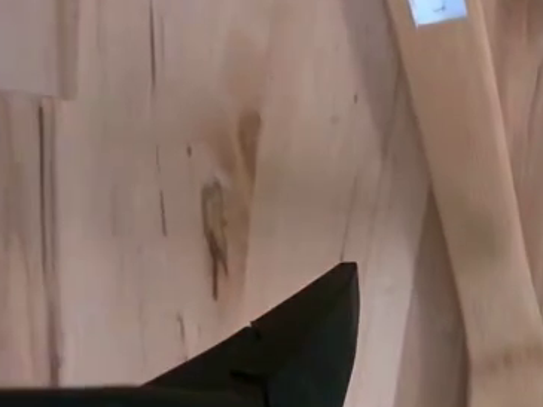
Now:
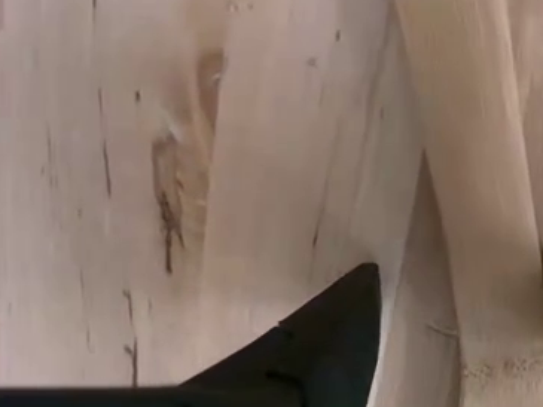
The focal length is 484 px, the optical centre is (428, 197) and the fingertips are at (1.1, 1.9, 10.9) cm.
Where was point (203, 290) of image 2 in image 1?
[244, 312]
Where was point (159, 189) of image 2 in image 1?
[207, 228]
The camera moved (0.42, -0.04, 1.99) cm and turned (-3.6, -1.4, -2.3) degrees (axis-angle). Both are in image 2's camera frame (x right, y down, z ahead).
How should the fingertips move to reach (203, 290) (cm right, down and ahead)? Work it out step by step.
In image 1: (244, 312)
Lens distortion: small
Without the rotation = (244, 312) rotated by (3.6, 1.4, 2.3) degrees = (256, 272)
Disparity in x = 256 − 203 = 53 px
Pixels from centre = 256 − 428 = -172 px
Depth = (focal length × move right − pixels from centre × move ahead) ÷ disparity = (484 × 0.42 − (-172) × 1.99) ÷ 53 = (203.28 − (-342.28)) ÷ 53 = 545.56 ÷ 53 = 10.3 cm
Right of the camera = (x − centre x) × depth ÷ focal length = (203 − 428) × 10.3 ÷ 484 = -4.8 cm
Down from the camera = (y − centre y) × depth ÷ focal length = (290 − 197) × 10.3 ÷ 484 = 2.0 cm
Offset = (right, down, depth) − fingertips = (-4.8, 2.0, 10.3) − (1.1, 1.9, 10.9) = (-5.9, 0.1, -0.6) cm
Is that point where the fingertips would close? no
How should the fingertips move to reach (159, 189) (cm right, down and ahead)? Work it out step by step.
In image 1: (207, 228)
Lens distortion: small
Without the rotation = (207, 228) rotated by (3.6, 1.4, 2.3) degrees = (221, 189)
Disparity in x = 221 − 159 = 62 px
Pixels from centre = 221 − 428 = -207 px
Depth = (focal length × move right − pixels from centre × move ahead) ÷ disparity = (484 × 0.42 − (-207) × 1.99) ÷ 62 = (203.28 − (-411.93)) ÷ 62 = 615.21 ÷ 62 = 9.9 cm
Right of the camera = (x − centre x) × depth ÷ focal length = (159 − 428) × 9.9 ÷ 484 = -5.5 cm
Down from the camera = (y − centre y) × depth ÷ focal length = (189 − 197) × 9.9 ÷ 484 = -0.2 cm
Offset = (right, down, depth) − fingertips = (-5.5, -0.2, 9.9) − (1.1, 1.9, 10.9) = (-6.6, -2.1, -1.0) cm
Is that point where the fingertips would close? no
